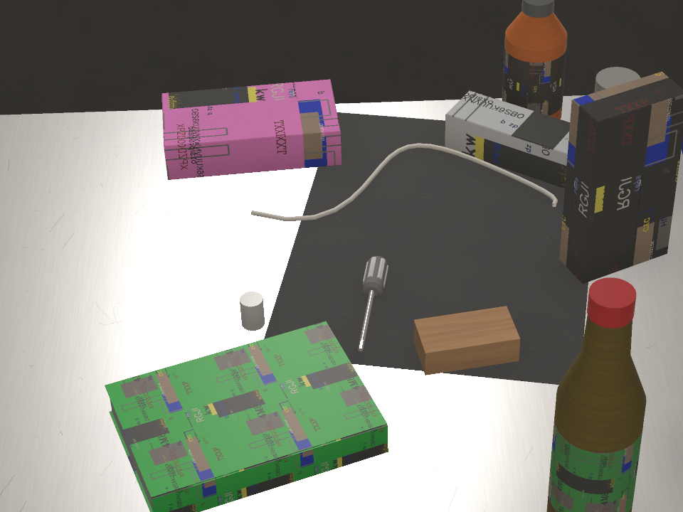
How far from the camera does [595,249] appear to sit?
1347mm

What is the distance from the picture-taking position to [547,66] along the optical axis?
149.9 centimetres

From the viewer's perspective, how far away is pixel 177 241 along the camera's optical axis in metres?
1.428

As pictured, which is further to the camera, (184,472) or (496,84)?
(496,84)

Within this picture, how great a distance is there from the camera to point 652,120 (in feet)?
4.215

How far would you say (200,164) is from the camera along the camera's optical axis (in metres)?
1.491

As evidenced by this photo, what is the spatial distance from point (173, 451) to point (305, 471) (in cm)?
10.1

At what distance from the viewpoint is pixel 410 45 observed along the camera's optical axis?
1933 mm

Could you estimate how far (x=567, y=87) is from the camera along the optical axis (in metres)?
1.976

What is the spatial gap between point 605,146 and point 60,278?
0.487 meters

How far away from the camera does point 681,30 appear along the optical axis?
1.926 metres

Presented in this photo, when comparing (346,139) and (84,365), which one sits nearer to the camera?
(84,365)

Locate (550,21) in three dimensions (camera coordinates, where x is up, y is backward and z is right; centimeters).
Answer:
(22.0, -148.6, 19.6)

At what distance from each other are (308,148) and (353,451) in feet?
1.261

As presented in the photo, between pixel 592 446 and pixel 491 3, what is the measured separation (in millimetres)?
945

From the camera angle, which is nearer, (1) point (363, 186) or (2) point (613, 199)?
(2) point (613, 199)

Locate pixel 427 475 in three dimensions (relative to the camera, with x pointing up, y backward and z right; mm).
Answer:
(-167, -1201, 66)
